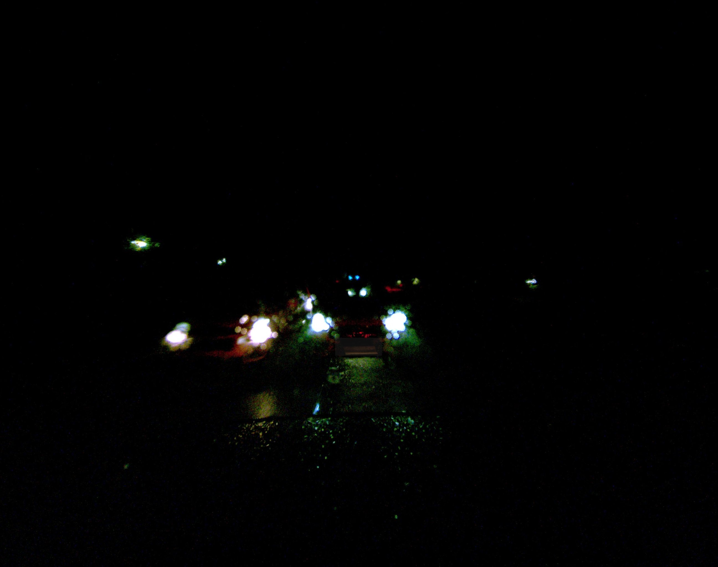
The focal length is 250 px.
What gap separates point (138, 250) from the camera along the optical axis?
52.7m

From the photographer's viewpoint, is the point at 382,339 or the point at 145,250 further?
the point at 145,250

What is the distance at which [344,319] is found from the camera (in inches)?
189

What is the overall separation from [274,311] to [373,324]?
195 centimetres

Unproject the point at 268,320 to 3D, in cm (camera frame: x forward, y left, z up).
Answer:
(482, 175, -65)

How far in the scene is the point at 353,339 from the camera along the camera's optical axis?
14.4 feet

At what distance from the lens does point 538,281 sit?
7501 centimetres

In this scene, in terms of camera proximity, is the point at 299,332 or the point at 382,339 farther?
the point at 299,332

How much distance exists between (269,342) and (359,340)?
5.29ft

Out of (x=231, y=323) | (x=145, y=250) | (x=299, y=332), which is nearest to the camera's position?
(x=231, y=323)

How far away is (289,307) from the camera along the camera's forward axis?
18.4ft

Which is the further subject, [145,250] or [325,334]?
[145,250]

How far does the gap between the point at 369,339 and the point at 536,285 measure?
290 ft

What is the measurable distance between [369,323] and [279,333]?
185 cm

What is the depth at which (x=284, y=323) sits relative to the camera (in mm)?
5502

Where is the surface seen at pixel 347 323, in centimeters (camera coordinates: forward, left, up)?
(458, 24, -68)

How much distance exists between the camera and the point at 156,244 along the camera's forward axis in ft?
163

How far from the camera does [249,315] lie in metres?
4.53

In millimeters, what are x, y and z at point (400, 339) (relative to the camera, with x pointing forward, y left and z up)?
(4841, -779, -1024)

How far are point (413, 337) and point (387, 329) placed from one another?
11.0 ft

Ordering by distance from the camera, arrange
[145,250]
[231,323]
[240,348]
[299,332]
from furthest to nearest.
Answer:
[145,250], [299,332], [231,323], [240,348]

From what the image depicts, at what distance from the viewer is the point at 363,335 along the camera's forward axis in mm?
4341

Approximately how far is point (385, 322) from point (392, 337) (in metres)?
0.32
